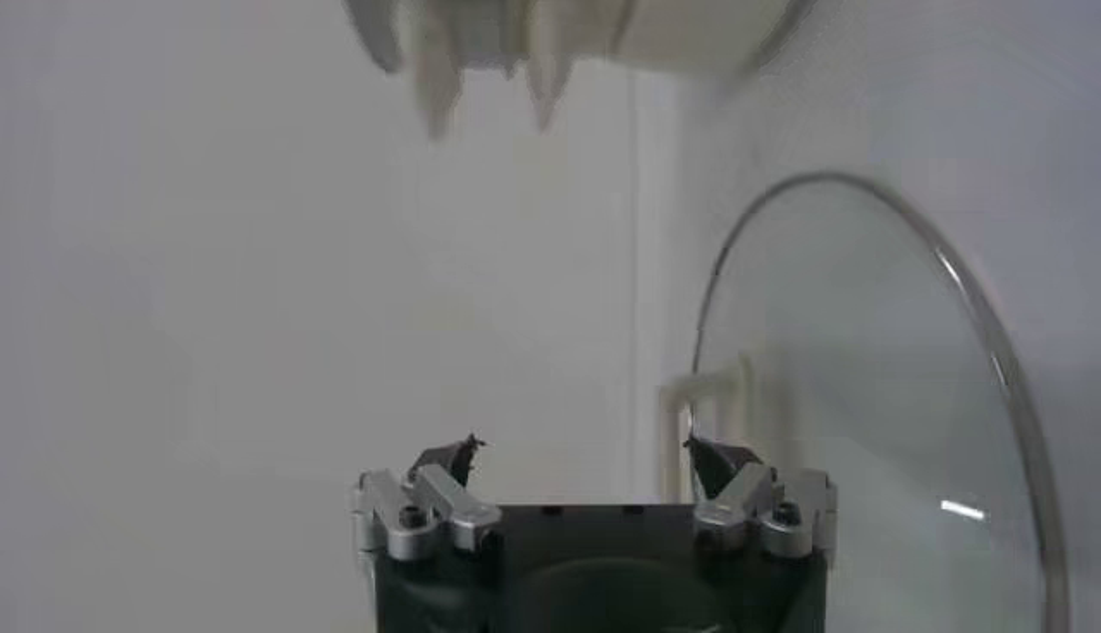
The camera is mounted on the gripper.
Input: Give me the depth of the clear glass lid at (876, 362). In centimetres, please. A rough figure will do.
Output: 22 centimetres.
